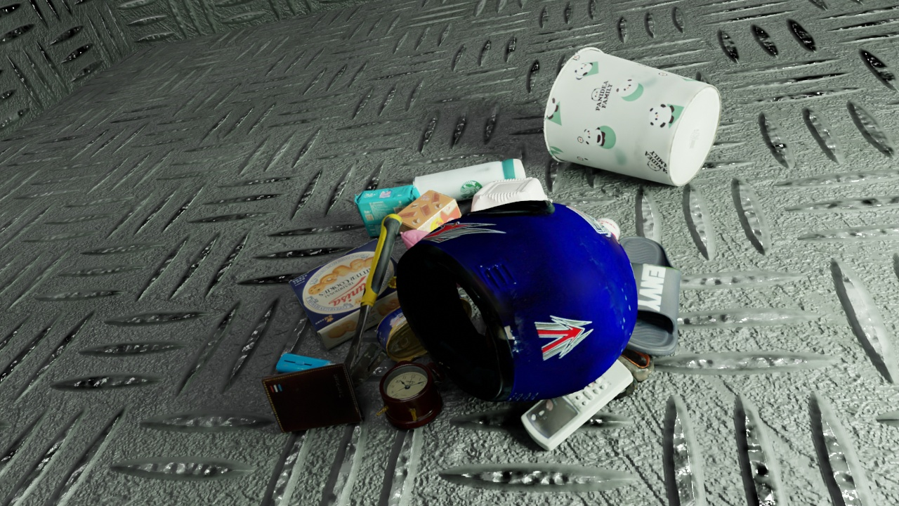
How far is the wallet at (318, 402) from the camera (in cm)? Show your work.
Edges: (271, 408), (354, 391)
Physical size across the line of sight ≈ 11.8 cm
Apparent size = √((354 - 271)² + (408 - 391)²) = 85 px
Focal length ≈ 640 px
Depth = focal length · physical size / apparent size = 640 · 11.8 / 85 = 88.8 cm
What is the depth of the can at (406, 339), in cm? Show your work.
Edges: (390, 359), (463, 299)
Physical size across the line of sight ≈ 14.5 cm
Apparent size = √((463 - 390)² + (359 - 299)²) = 94 px
Depth = focal length · physical size / apparent size = 640 · 14.5 / 94 = 98.7 cm
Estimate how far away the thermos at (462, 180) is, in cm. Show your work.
Edges: (418, 193), (525, 171)
Physical size across the line of sight ≈ 22.1 cm
Apparent size = √((525 - 418)² + (193 - 171)²) = 109 px
Depth = focal length · physical size / apparent size = 640 · 22.1 / 109 = 129.8 cm
